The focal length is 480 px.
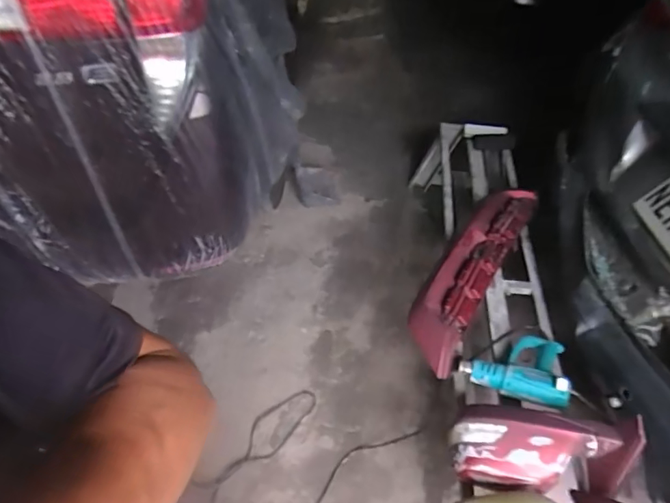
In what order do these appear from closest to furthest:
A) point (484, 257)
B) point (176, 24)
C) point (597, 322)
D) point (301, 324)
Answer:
1. point (176, 24)
2. point (597, 322)
3. point (484, 257)
4. point (301, 324)

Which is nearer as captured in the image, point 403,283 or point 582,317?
point 582,317

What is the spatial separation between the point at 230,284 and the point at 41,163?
86.9cm

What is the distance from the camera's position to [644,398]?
3.449 ft

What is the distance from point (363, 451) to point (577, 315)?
0.69 metres

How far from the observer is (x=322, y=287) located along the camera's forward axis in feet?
5.85

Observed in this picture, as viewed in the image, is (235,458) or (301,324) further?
(301,324)

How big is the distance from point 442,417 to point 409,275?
536mm

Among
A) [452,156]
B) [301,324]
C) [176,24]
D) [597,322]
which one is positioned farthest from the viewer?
[452,156]

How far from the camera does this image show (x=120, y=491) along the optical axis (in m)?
0.22

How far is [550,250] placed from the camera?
4.609ft

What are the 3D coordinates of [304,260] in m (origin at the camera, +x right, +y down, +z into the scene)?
(-0.119, 0.036, 1.872)

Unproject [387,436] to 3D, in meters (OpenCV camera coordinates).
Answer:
(0.152, 0.537, 1.392)

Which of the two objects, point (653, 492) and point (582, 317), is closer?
point (653, 492)

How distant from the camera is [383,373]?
154.0cm

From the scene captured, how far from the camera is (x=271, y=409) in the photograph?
148.4 centimetres

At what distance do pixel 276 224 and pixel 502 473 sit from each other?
1.35m

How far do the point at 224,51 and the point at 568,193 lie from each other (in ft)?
3.45

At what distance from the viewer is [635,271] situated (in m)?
1.21

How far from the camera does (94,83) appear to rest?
93.5cm

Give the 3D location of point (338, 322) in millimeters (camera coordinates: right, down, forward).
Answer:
(11, 247, 1677)

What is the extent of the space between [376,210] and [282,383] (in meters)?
0.82

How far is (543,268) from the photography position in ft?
4.85
